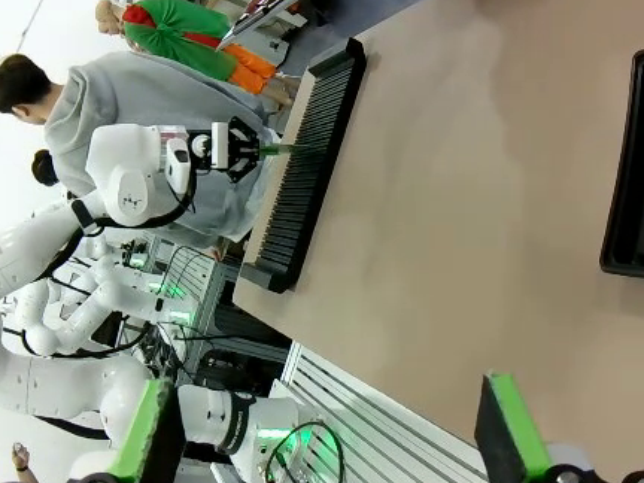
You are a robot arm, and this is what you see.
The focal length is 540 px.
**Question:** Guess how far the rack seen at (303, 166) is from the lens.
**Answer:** 100.7 centimeters

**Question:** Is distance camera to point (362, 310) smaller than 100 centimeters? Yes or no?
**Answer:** yes

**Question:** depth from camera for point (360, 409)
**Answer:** 91.0 centimeters

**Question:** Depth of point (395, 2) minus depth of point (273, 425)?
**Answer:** 213.1 centimeters

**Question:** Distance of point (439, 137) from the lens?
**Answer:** 67.2 centimeters

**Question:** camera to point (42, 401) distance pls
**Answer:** 85.2 centimeters

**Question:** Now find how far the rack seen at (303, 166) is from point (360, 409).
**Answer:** 45.9 centimeters

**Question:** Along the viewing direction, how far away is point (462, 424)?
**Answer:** 48.6 centimeters

